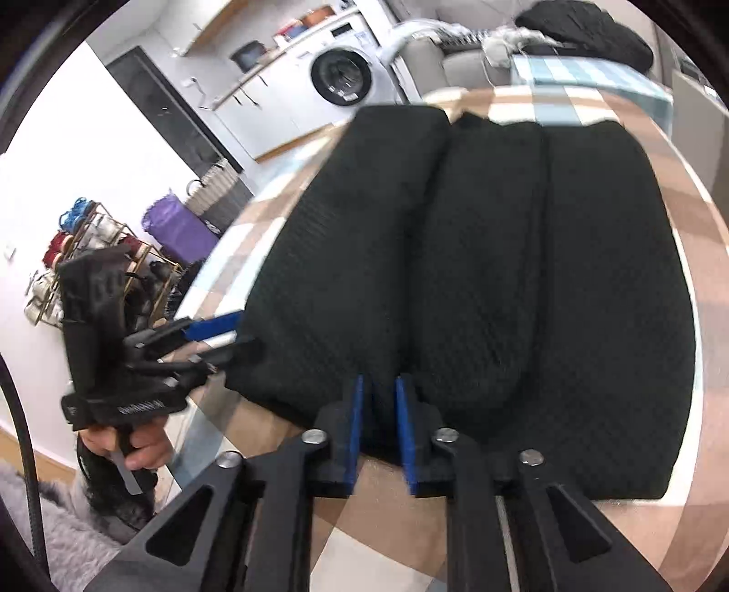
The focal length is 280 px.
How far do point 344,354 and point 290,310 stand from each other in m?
0.054

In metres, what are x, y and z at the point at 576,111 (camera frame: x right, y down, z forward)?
(0.298, -0.301, 0.254)

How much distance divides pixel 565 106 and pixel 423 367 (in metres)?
0.456

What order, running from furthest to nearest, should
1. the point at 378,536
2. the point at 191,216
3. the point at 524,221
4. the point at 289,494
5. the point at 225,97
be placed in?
the point at 225,97 → the point at 191,216 → the point at 524,221 → the point at 378,536 → the point at 289,494

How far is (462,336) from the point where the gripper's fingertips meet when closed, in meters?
0.055

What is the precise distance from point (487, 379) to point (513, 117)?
1.237 feet

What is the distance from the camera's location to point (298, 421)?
0.196 meters

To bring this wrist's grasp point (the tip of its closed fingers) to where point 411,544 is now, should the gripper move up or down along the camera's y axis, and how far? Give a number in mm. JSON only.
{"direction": "down", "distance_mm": 95}

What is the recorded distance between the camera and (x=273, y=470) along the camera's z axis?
0.065 metres

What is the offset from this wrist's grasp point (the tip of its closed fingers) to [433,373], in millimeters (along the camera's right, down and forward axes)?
(30, -4, 18)

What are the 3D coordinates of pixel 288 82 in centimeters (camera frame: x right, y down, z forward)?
(-78.0, -204.3, 177.4)

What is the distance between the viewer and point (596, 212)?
0.150m

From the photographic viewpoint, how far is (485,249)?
0.544 feet

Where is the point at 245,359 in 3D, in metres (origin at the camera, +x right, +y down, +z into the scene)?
(-0.099, 0.035, 0.194)

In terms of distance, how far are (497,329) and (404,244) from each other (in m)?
0.082

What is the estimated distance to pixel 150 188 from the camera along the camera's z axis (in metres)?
1.310

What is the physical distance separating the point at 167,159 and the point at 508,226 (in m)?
2.267

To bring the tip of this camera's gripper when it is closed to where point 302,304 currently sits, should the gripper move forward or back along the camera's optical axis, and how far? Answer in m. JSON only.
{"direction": "forward", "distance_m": 0.056}

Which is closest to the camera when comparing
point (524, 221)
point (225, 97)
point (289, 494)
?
point (289, 494)

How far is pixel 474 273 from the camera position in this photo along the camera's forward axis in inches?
6.38

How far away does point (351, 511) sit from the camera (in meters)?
0.142

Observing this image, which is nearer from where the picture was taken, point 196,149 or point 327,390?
point 327,390

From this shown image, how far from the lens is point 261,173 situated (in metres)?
2.570

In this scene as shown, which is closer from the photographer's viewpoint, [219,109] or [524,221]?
[524,221]

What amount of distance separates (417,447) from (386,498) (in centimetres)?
9.4

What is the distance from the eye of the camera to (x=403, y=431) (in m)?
0.088

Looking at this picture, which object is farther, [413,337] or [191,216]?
[191,216]
